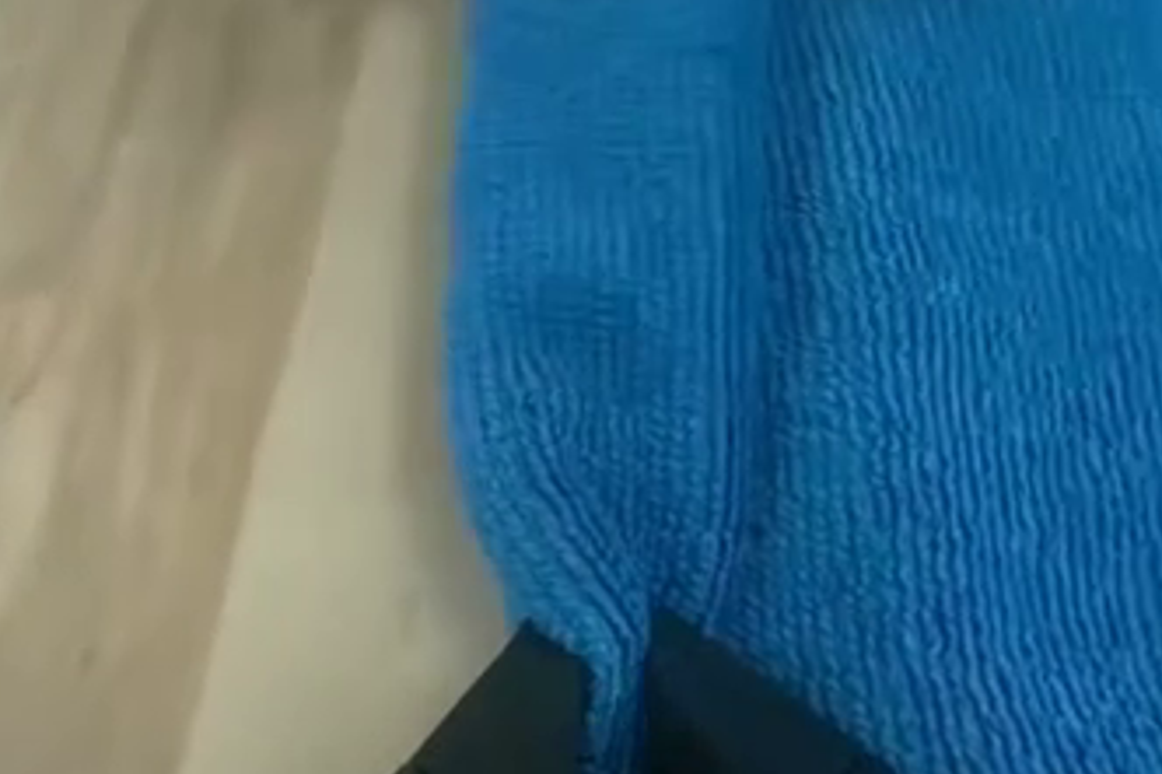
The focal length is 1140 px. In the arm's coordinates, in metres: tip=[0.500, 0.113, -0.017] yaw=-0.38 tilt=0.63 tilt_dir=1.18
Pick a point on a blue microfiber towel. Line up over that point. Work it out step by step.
Blue microfiber towel: pixel (1023, 243)
Spot straight below the gripper: (581, 657)
Error right in the picture ≈ 0.042 m
Error up in the picture ≈ 0.037 m
Picture right, in the arm's axes = (cos(yaw), sin(yaw)) = (cos(-0.38), sin(-0.38)) = (0.929, -0.371)
Picture up, in the arm's axes = (-sin(yaw), cos(yaw)) = (0.371, 0.929)
Move = error right × picture right + error up × picture up = 0.042 × (0.929, -0.371) + 0.037 × (0.371, 0.929) = (0.053, 0.019) m
New position = tip + move = (0.500, 0.113) + (0.053, 0.019) = (0.553, 0.132) m
Distance to move = √(0.053² + 0.019²) = 0.056 m
Lined up already (within 0.02 m)? 0.056 ≥ 0.02, so no
